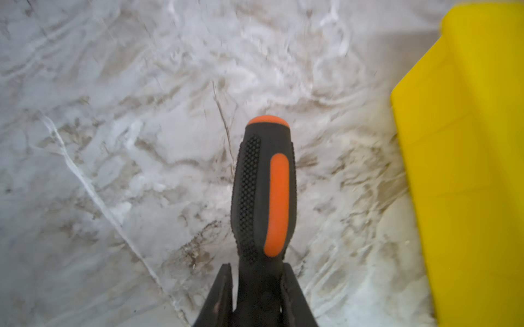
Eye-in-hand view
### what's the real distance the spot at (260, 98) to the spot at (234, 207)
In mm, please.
150mm.

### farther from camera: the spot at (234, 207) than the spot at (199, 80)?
Nope.

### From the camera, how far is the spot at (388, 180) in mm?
173mm.

